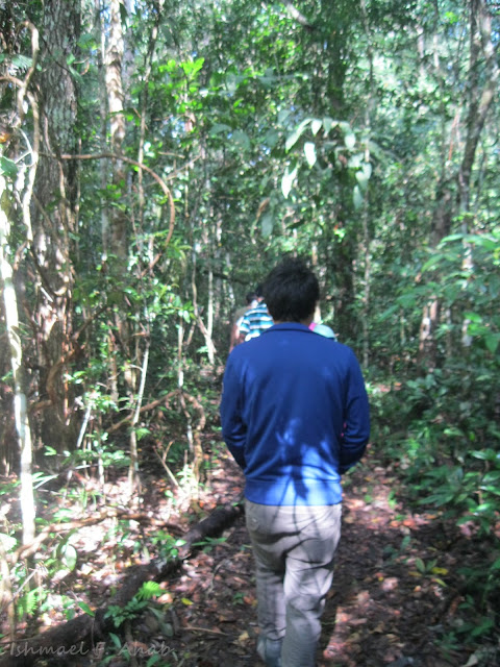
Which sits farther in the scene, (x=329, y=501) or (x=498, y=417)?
(x=498, y=417)

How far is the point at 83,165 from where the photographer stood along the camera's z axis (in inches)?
215

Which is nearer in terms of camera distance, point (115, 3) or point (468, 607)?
point (468, 607)

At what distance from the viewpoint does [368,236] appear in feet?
23.9

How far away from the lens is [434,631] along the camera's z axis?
2.89m

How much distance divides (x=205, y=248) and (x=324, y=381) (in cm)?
657

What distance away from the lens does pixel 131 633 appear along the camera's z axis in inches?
115

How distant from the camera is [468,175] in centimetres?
547

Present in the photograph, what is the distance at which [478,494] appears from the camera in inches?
145

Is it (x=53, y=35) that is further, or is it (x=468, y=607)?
(x=53, y=35)

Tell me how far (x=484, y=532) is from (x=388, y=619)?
834 millimetres

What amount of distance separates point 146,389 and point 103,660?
3545mm

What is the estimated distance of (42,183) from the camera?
427 centimetres

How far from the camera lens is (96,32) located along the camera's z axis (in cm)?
557

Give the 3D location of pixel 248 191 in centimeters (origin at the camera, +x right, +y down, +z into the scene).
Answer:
(-2, -199, 693)

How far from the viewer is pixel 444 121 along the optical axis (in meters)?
6.86

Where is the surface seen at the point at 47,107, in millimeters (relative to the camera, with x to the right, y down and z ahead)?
(-1721, -1915, 4215)

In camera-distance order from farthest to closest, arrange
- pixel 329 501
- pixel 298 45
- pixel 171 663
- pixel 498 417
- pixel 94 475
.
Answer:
pixel 298 45
pixel 94 475
pixel 498 417
pixel 171 663
pixel 329 501

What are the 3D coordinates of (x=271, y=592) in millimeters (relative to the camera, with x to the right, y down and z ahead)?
(100, 1212, 2324)

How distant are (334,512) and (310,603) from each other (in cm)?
40

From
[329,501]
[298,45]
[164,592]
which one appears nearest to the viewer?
[329,501]

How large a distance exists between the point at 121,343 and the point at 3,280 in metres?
1.84

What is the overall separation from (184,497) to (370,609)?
6.63ft
